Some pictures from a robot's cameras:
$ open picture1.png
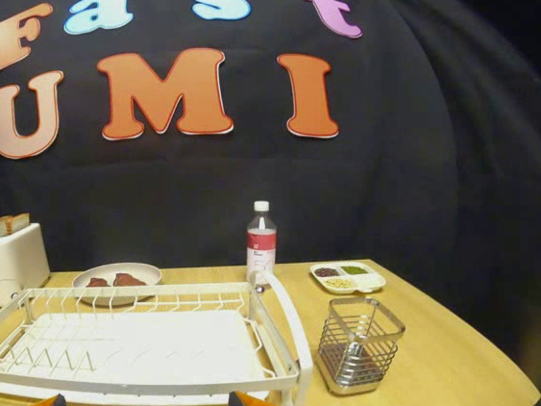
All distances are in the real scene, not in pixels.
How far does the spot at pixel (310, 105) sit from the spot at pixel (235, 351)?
0.755m
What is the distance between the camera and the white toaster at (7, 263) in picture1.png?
0.428m
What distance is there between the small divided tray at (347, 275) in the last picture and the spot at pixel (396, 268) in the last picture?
0.353m
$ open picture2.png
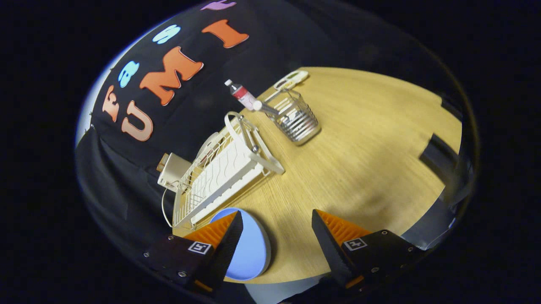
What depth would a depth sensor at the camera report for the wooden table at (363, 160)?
0.183m
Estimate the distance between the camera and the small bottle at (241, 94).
0.463m
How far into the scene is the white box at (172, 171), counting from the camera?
0.527m
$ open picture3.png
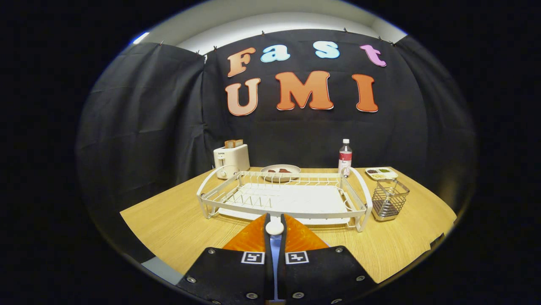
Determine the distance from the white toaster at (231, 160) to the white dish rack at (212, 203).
0.343m
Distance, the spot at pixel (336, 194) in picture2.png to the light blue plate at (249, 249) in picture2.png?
0.187m
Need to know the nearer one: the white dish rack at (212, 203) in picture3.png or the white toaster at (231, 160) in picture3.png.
The white dish rack
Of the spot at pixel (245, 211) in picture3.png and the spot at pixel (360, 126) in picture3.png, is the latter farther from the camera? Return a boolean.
True
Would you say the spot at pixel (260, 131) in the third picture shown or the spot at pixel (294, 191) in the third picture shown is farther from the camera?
The spot at pixel (260, 131) in the third picture shown
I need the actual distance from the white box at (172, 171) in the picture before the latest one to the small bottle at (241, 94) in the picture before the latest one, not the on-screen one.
0.505m
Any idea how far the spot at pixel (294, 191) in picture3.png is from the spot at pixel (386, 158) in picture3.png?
0.702m
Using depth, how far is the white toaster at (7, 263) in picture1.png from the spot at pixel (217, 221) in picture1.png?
0.535m
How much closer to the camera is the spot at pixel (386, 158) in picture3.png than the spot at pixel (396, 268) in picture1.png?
0.270m
